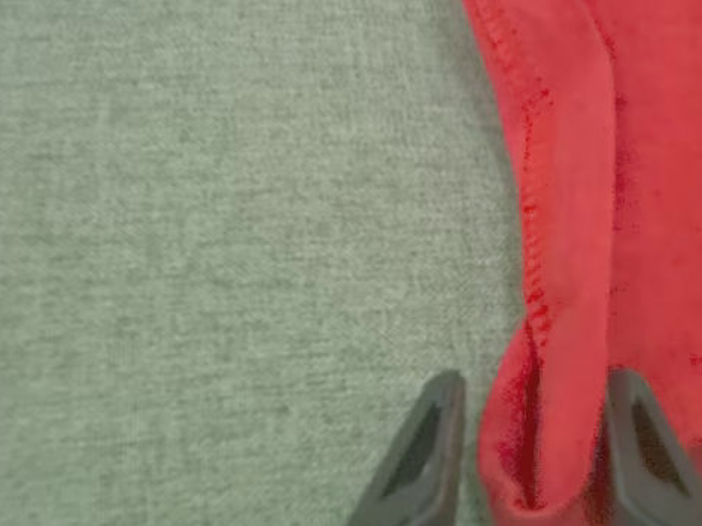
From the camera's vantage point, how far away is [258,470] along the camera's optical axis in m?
0.105

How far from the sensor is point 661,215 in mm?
131

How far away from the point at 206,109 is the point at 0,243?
0.042 meters

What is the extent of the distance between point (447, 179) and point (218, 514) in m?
0.070

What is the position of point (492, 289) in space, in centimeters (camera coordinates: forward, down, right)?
(12.1, 0.4, 2.4)

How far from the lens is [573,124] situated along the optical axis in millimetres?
136

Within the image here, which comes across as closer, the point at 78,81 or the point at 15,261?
the point at 15,261

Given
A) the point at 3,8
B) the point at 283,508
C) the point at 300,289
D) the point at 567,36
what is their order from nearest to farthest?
the point at 283,508 → the point at 300,289 → the point at 567,36 → the point at 3,8

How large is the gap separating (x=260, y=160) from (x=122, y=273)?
0.031 meters

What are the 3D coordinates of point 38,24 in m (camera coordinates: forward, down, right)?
(0.165, -0.046, -0.059)

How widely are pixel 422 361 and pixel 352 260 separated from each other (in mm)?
22

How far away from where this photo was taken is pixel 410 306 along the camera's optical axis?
11.9 centimetres

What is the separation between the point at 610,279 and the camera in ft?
0.408

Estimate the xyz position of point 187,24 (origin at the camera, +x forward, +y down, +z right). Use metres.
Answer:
(0.164, -0.047, -0.031)

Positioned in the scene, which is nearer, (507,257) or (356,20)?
(507,257)

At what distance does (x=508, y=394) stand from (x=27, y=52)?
114 millimetres

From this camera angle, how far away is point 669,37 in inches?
6.08

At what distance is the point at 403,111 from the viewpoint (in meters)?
0.146

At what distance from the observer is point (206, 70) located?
155 millimetres

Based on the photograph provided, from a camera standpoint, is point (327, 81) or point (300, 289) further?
point (327, 81)

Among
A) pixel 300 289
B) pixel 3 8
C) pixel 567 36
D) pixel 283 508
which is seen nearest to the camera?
pixel 283 508

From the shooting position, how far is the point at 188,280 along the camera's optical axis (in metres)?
0.125
